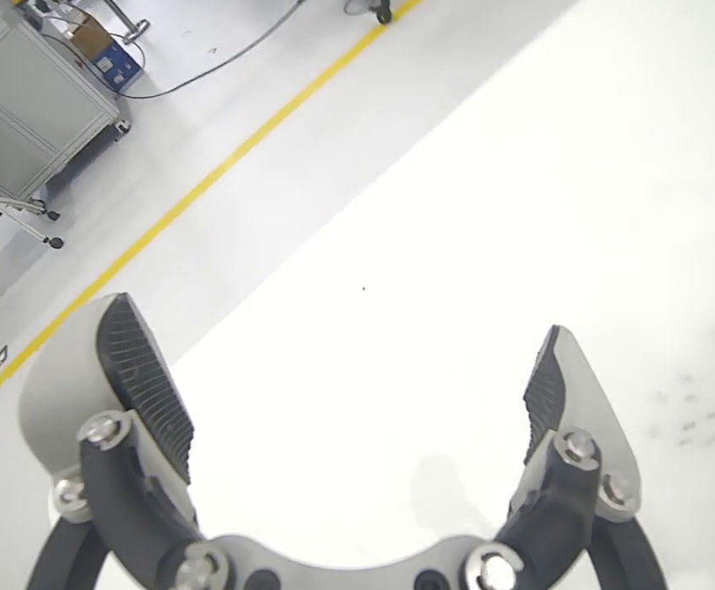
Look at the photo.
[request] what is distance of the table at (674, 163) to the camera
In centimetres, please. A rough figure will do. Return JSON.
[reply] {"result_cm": 32}
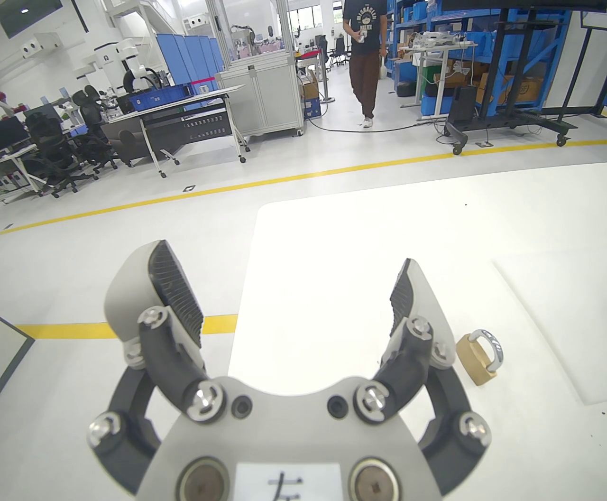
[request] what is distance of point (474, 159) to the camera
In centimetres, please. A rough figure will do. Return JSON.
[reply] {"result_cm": 180}
